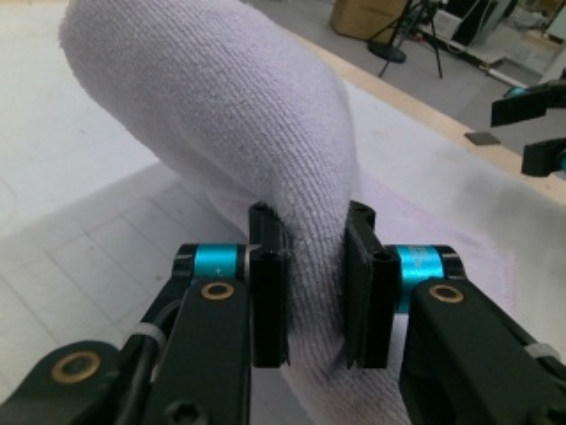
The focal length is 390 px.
front-most of pixel (275, 84), pixel (6, 236): pixel (275, 84)
which nearer pixel (108, 119) vs the towel at (232, 114): towel at (232, 114)
camera range to pixel (269, 209) (centimeters): 9.6
pixel (269, 362) z distance from camera (centimeters): 8.5
camera proximity pixel (407, 128) vs pixel (244, 92): pixel (244, 92)
